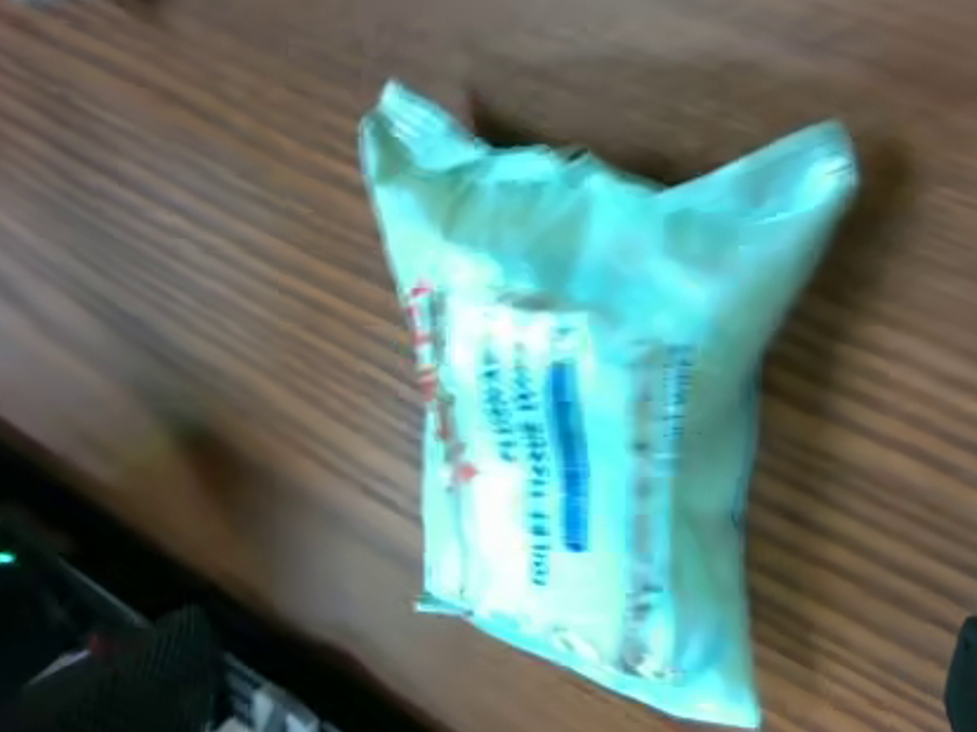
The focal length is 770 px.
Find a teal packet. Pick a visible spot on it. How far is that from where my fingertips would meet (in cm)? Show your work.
Where the fingertips would meet: at (579, 651), depth ≈ 9.5 cm
Teal packet: at (600, 286), depth ≈ 11.0 cm
Ahead = object depth − fingertip depth = 11.0 − 9.5 = 1.5 cm
Right of the fingertips ≈ 0.3 cm
Down from the fingertips ≈ -4.7 cm
Straight-line distance = √(ahead² + right² + down²) = √(1.5² + 0.3² + (-4.7)²) = 4.9 cm
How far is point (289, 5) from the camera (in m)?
0.151
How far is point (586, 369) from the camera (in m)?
0.110
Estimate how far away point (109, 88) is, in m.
0.188
